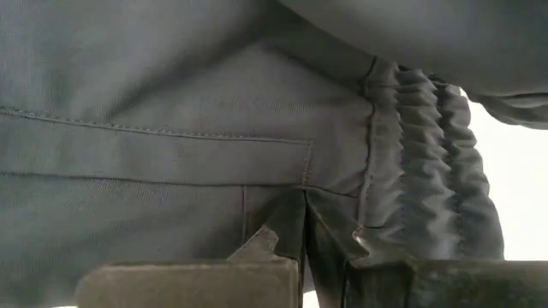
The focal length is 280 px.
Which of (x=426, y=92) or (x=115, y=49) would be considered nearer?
(x=115, y=49)

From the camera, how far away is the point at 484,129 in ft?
0.51

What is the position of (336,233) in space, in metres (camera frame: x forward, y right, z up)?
(0.070, 0.015, -0.019)

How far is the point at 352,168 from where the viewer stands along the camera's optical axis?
11.8 cm

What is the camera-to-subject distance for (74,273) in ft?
0.30

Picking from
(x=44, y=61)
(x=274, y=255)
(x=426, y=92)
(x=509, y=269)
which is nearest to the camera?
(x=509, y=269)

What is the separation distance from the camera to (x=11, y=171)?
86 mm

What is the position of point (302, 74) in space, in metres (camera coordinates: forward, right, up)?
(0.120, 0.011, 0.036)

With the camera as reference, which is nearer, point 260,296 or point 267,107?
point 260,296

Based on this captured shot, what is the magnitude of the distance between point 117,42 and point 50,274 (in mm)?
81

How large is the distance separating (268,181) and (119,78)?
0.07m

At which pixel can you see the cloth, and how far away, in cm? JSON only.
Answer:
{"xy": [282, 159], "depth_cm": 11.1}

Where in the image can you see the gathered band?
(429, 171)

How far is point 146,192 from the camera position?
0.10m

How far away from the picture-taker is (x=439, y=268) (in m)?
0.04

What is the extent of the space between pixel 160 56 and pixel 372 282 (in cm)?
10.0

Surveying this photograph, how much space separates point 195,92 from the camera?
0.11 meters

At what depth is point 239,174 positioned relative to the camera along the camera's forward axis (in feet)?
0.35

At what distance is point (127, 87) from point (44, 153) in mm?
33
